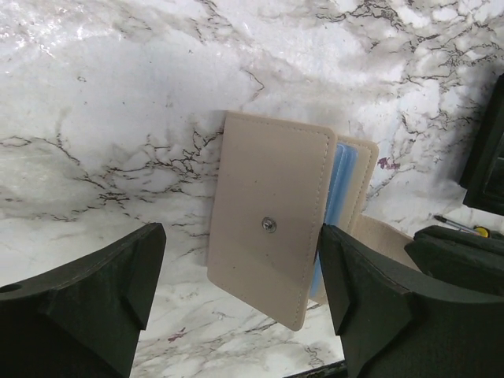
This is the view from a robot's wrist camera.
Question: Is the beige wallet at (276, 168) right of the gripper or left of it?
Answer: The answer is right.

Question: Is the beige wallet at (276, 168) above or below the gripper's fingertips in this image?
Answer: The beige wallet at (276, 168) appears above the gripper's fingertips in the image.

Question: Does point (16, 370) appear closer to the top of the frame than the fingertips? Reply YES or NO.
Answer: NO.

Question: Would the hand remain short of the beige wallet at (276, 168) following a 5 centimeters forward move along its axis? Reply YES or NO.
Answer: NO.

